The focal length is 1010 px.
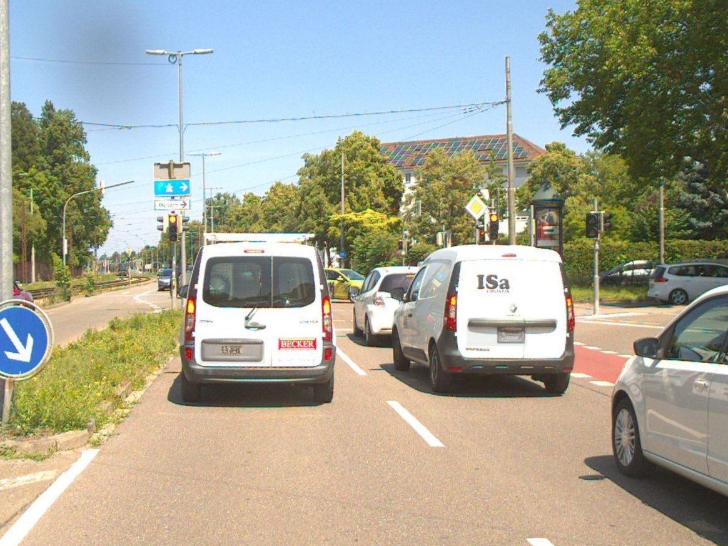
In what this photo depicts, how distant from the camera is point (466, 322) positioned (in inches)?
484

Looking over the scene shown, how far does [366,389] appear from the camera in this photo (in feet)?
41.6

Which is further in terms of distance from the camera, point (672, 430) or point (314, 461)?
point (314, 461)

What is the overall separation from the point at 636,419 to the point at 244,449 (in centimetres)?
317

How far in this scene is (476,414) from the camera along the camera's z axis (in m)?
10.7

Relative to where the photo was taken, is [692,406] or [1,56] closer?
[692,406]

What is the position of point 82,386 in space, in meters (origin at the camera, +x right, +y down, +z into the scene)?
(-3.09, 1.18, 10.88)

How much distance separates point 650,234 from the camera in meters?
65.6

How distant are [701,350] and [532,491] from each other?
4.90 ft

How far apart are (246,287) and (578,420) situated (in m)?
4.63

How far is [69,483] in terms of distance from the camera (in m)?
7.02

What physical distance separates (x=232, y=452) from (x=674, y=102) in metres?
47.2

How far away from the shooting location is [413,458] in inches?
320

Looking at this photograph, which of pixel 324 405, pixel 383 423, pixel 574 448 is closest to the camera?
pixel 574 448

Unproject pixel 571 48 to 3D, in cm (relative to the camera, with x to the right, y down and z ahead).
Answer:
(977, -1011, 4856)

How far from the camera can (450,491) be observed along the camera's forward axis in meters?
7.00

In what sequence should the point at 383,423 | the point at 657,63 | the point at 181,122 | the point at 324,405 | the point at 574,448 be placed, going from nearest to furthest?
the point at 574,448, the point at 383,423, the point at 324,405, the point at 181,122, the point at 657,63

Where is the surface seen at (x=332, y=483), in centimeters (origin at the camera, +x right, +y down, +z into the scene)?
(-22, 142, 715)

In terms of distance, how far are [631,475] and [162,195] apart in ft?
86.8

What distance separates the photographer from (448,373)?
1254cm

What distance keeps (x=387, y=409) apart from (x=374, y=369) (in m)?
4.29

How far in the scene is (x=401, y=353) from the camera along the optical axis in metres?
15.3

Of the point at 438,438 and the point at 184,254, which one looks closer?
the point at 438,438
